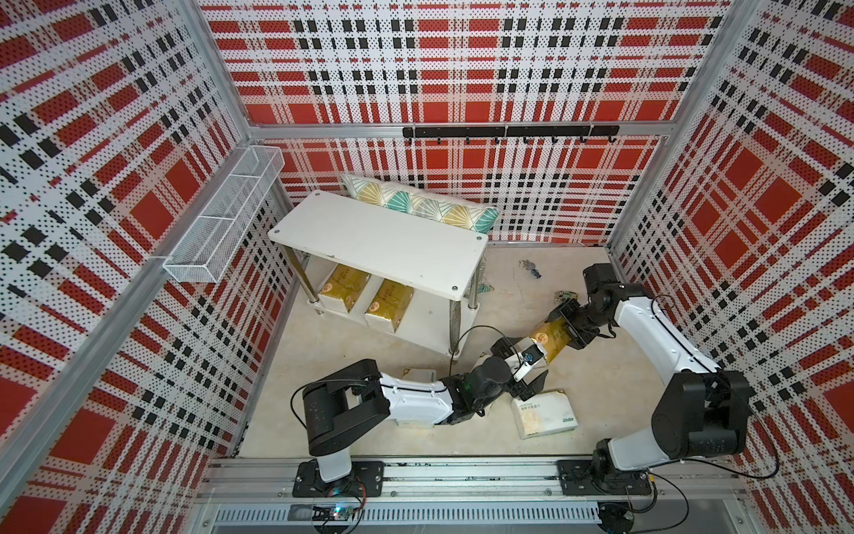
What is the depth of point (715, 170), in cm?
81.1
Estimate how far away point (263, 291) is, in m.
1.015
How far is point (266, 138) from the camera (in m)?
0.938
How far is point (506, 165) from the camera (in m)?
1.038
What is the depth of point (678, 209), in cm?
93.5
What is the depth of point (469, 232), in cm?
78.1
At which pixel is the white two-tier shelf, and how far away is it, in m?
(416, 278), 0.694 m
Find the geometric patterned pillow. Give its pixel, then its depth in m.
(474, 217), 0.783 m
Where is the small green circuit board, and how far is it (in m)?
(320, 512), 0.733 m
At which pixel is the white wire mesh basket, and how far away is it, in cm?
(204, 252), 70.2 cm
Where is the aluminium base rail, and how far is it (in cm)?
(312, 497), 72.7 cm
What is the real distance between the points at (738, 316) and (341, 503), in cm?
100.0
